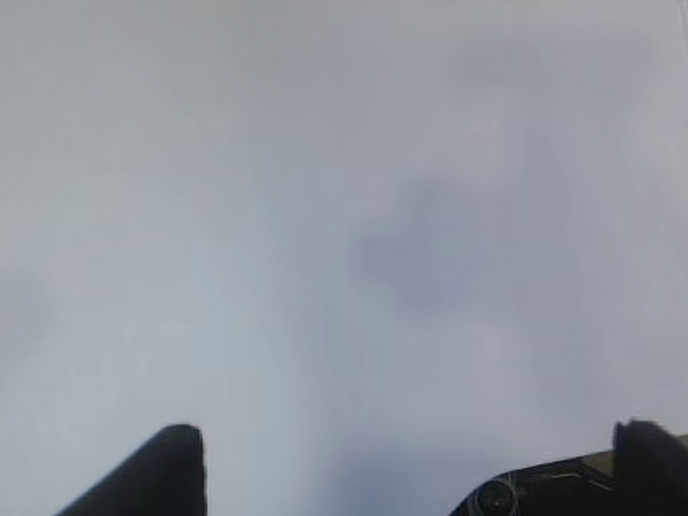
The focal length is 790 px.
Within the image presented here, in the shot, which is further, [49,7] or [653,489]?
[49,7]

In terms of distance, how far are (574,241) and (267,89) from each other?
0.553 ft

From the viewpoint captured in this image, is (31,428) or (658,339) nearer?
(31,428)

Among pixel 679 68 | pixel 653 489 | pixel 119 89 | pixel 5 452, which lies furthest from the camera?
pixel 679 68

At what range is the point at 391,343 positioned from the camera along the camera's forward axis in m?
0.37

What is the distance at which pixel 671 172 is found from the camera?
0.41 meters

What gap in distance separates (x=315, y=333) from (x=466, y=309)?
74 mm

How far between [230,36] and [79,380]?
0.17 metres

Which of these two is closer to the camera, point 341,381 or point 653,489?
point 653,489

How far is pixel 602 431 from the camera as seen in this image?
374 mm

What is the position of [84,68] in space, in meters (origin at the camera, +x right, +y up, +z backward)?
(-0.118, 0.087, -0.374)

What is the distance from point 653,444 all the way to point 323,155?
29.1 cm

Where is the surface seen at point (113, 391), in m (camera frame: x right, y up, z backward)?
(-0.099, -0.058, -0.349)

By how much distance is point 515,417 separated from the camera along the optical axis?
0.37 metres

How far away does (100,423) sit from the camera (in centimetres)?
34.6

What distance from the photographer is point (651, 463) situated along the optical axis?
0.10m

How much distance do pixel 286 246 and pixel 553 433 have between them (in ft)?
0.51

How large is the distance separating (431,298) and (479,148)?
0.08 meters

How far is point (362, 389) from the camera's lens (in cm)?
36.2

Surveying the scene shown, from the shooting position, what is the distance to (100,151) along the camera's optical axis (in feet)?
1.21

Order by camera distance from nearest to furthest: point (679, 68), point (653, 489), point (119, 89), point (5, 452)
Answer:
point (653, 489) < point (5, 452) < point (119, 89) < point (679, 68)

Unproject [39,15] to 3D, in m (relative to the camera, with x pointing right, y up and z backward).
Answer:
(-0.138, 0.111, -0.376)

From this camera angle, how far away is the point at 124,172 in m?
0.37
